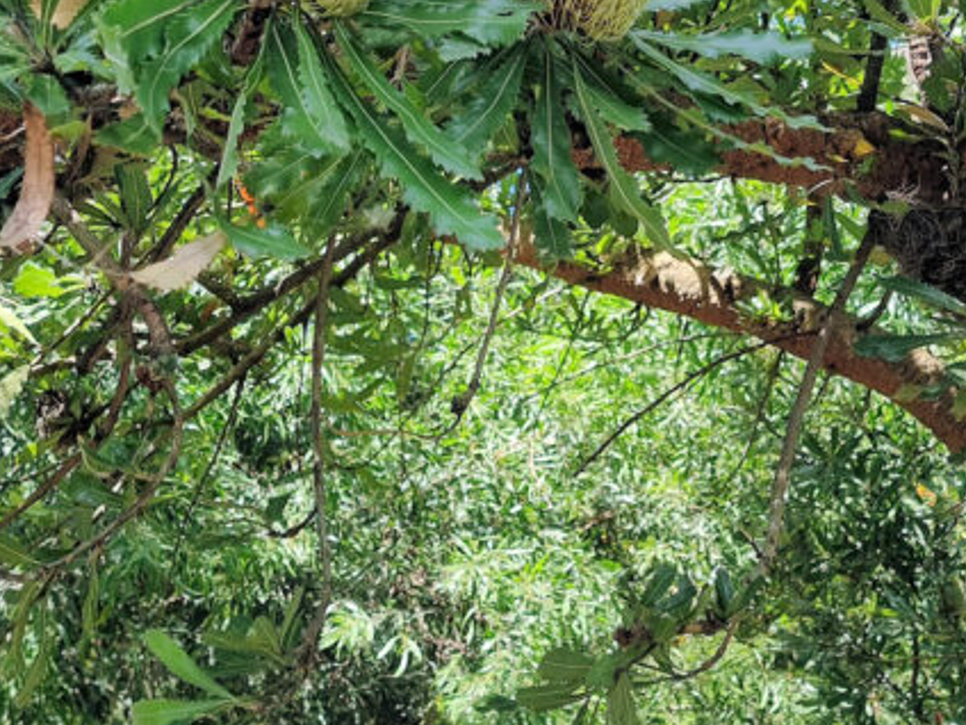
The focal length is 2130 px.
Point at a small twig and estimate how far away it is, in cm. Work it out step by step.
Position in the image: (322, 459)
Edge pixels: (310, 660), (336, 240)
Span in pixels = √((336 − 310)² + (660 − 240)²) = 421 px
Real span ≈ 17.7 cm
Depth = focal length × real span ÷ span in pixels = 2130 × 17.7 ÷ 421 = 89.6 cm
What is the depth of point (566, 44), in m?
0.744
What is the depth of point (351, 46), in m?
0.690
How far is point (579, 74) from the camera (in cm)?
74.5
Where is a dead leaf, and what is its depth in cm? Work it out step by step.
Position in the image: (33, 188)
Edge pixels: (23, 249), (39, 108)
Span in pixels = √((39 − 23)² + (249 − 108)²) = 142 px
Real span ≈ 4.5 cm
Depth = focal length × real span ÷ span in pixels = 2130 × 4.5 ÷ 142 = 67.5 cm
